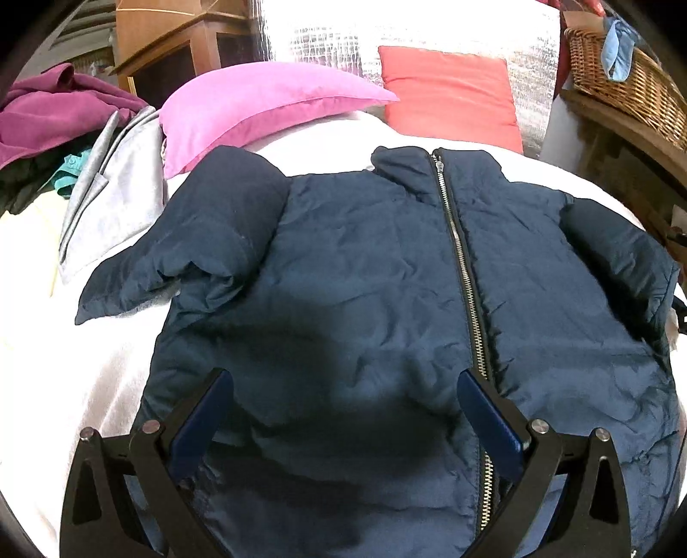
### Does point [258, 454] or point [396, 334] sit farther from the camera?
Point [396, 334]

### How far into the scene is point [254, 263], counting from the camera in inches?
7.1 inches

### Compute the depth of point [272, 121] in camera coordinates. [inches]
13.2 inches

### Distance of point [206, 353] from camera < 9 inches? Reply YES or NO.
YES

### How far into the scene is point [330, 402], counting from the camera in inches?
5.8 inches

